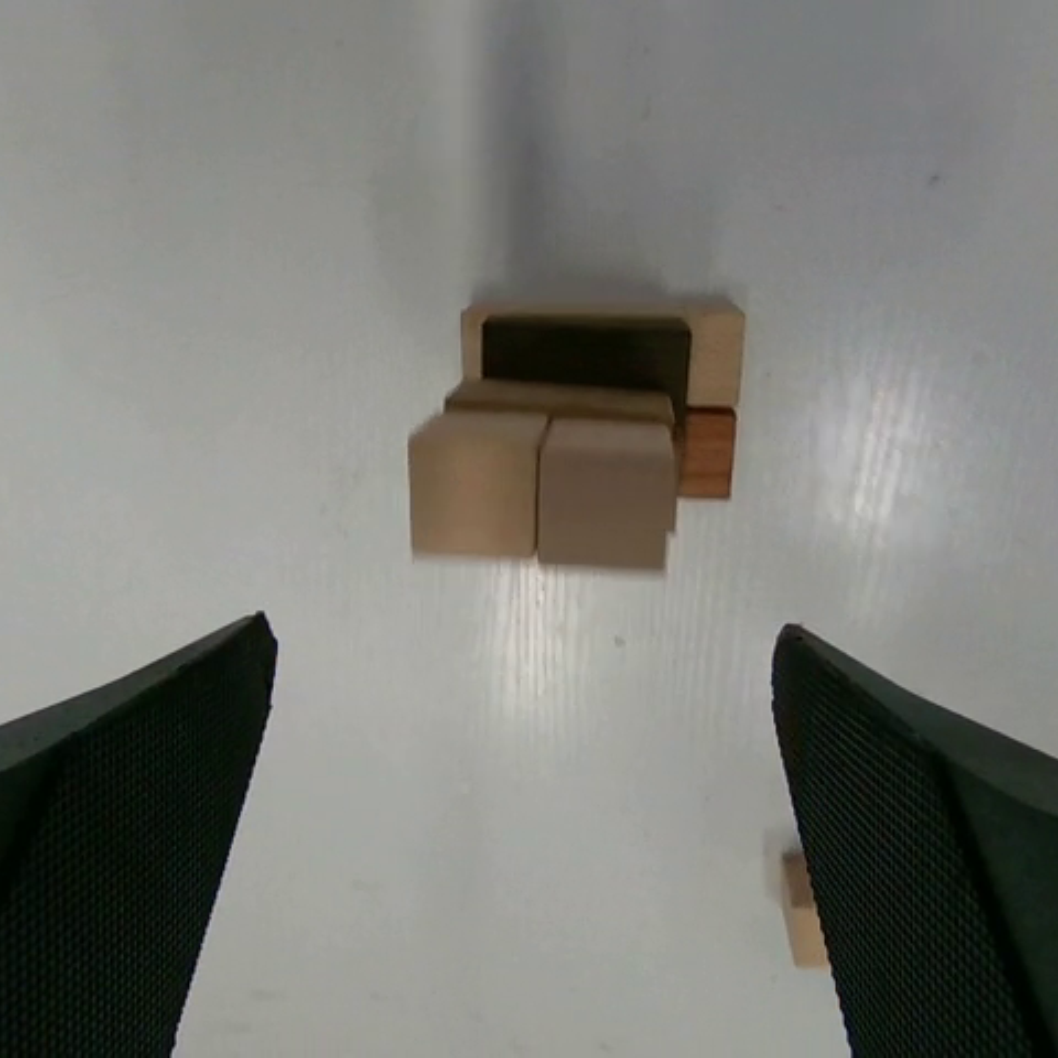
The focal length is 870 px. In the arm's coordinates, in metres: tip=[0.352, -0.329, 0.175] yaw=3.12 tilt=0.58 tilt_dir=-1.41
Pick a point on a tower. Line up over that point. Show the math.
Tower: pixel (578, 441)
Spot straight below the gripper: (556, 542)
Offset right in the picture ≈ 0.005 m
Offset up in the picture ≈ 0.022 m
Picture right, in the arm's axes = (cos(yaw), sin(yaw)) = (cos(3.12), sin(3.12)) = (-1.000, 0.022)
Picture up, in the arm's axes = (-sin(yaw), cos(yaw)) = (-0.022, -1.000)
Move = offset right · picture right + offset up · picture up = 0.005 · (-1.000, 0.022) + 0.022 · (-0.022, -1.000) = (-0.005, -0.022) m
Target = tip + move = (0.352, -0.329) + (-0.005, -0.022) = (0.347, -0.351) m
Length of the move = √((-0.005)² + (-0.022)²) = 0.023 m
Lined up before the move (within 0.02 m)? 0.023 ≥ 0.02, so no
